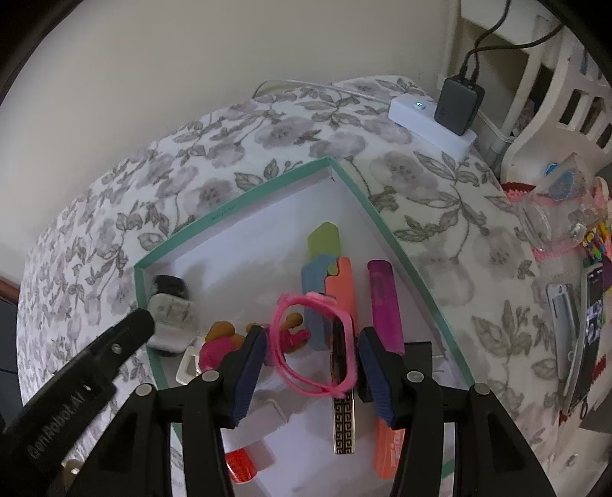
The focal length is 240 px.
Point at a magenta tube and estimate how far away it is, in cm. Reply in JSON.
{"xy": [384, 306], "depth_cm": 15.5}
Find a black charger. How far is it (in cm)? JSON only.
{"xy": [457, 105], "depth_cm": 17.0}
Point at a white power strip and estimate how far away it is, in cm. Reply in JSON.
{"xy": [421, 119], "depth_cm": 22.2}
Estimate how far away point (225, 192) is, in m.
0.24
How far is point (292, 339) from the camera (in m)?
0.15
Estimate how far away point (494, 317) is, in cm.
16.4
